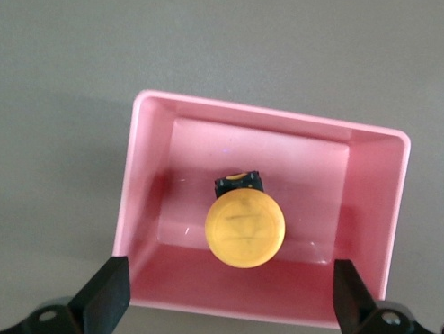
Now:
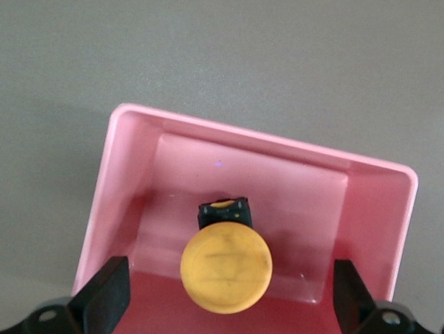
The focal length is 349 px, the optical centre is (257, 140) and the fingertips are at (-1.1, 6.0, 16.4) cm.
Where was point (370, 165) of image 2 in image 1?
[367, 131]
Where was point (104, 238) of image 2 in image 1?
[135, 211]
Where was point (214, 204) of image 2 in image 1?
[229, 177]
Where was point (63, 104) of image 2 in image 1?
[83, 97]
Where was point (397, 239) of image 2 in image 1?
[394, 200]
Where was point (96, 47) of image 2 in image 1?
[109, 42]
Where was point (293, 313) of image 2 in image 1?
[305, 272]
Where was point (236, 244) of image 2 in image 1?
[252, 206]
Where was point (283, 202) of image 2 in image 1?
[291, 174]
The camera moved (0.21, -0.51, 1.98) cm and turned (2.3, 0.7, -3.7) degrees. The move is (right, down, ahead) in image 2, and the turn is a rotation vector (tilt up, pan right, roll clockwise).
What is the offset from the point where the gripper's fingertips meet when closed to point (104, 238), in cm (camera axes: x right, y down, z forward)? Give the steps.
In image 1: (135, 211)
Lens distortion: small
Corrected for the turn = (135, 211) rotated by (-2.3, -0.7, 3.7) degrees = (124, 218)
Disparity in x = 124 − 104 = 20 px
Pixels from centre = 124 − 257 = -133 px
Depth = (focal length × move right − pixels from centre × move ahead) / disparity = (349 × 0.21 − (-133) × 1.98) / 20 = (73.29 − (-263.34)) / 20 = 336.63 / 20 = 16.8 cm
Right of the camera = (x − centre x) × depth / focal length = (104 − 257) × 16.8 / 349 = -7.4 cm
Down from the camera = (y − centre y) × depth / focal length = (238 − 140) × 16.8 / 349 = 4.7 cm
Offset = (right, down, depth) − fingertips = (-7.4, 4.7, 16.8) − (-1.1, 6.0, 16.4) = (-6.3, -1.3, 0.4) cm
Would the fingertips close on that exact spot? no
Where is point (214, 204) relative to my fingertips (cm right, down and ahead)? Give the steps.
In image 1: (229, 177)
Lens distortion: small
Corrected for the turn = (229, 177) rotated by (-2.3, -0.7, 3.7) degrees = (222, 189)
Disparity in y = 189 − 204 = -15 px
Pixels from centre = 189 − 140 = 49 px
Depth = (focal length × move down − pixels from centre × move ahead) / disparity = (349 × (-0.51) − 49 × 1.98) / (-15) = (-177.99 − 97.02) / (-15) = -275.01 / (-15) = 18.3 cm
Right of the camera = (x − centre x) × depth / focal length = (214 − 257) × 18.3 / 349 = -2.3 cm
Down from the camera = (y − centre y) × depth / focal length = (204 − 140) × 18.3 / 349 = 3.4 cm
Offset = (right, down, depth) − fingertips = (-2.3, 3.4, 18.3) − (-1.1, 6.0, 16.4) = (-1.2, -2.6, 1.9) cm
Would the fingertips close on that exact spot? no
